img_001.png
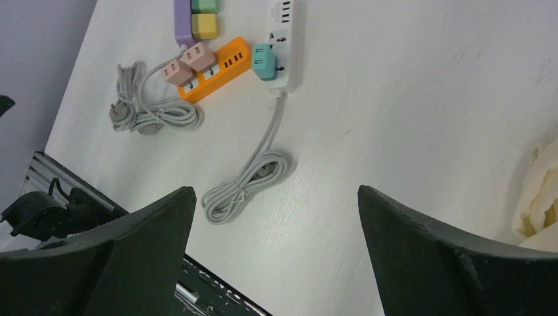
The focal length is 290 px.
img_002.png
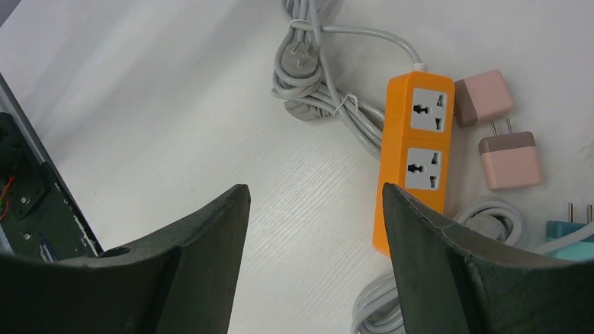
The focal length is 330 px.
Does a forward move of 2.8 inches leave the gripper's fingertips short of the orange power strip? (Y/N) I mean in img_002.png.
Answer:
Y
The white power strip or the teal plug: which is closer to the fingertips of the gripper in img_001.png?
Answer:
The teal plug
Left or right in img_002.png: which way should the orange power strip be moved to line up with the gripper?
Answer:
Left
